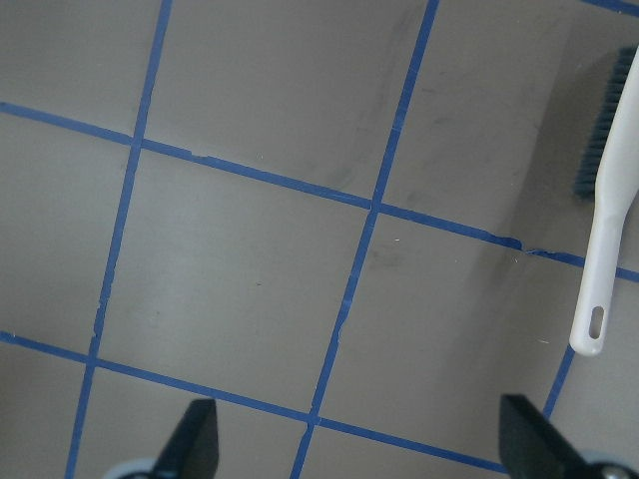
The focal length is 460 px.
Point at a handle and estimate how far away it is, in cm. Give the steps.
Position in the image: (589, 324)
Opposite edges: (584, 354), (611, 215)
Size in the image = sqrt((611 - 584)**2 + (354 - 215)**2) = 142 px
Physical size ~ 12.2 cm
Distance from the camera = focal length * physical size / size in the image = 460 * 12.2 / 142 = 39.5 cm
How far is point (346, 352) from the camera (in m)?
0.488
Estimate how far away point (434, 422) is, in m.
0.497
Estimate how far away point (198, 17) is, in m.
0.440
